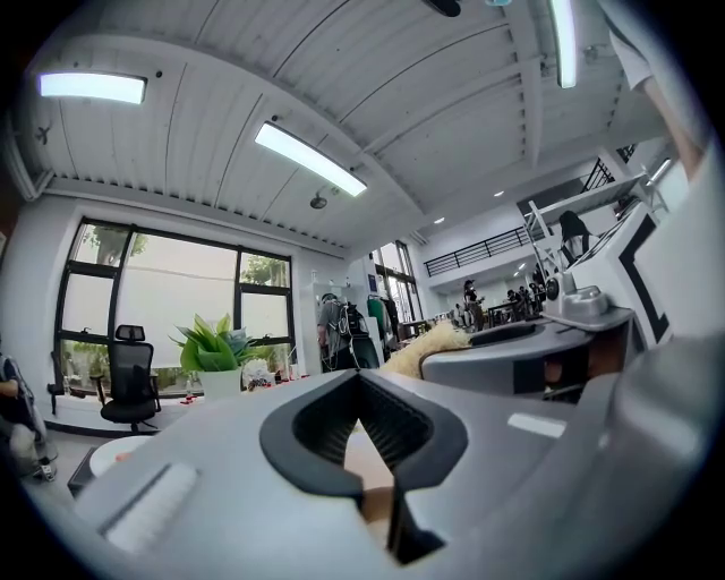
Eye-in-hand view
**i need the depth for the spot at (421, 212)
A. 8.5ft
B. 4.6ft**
A

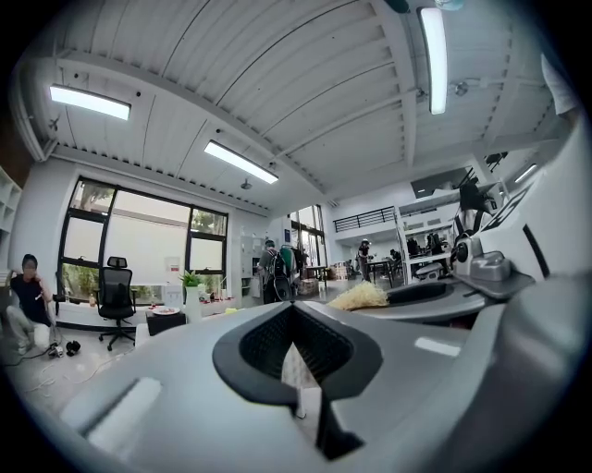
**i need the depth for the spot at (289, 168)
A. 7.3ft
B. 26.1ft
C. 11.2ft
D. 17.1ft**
A

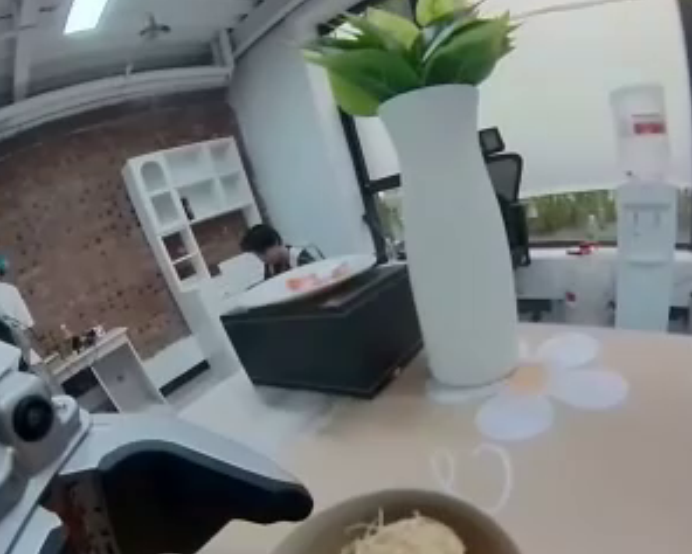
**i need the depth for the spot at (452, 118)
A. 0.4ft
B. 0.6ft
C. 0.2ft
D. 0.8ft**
D

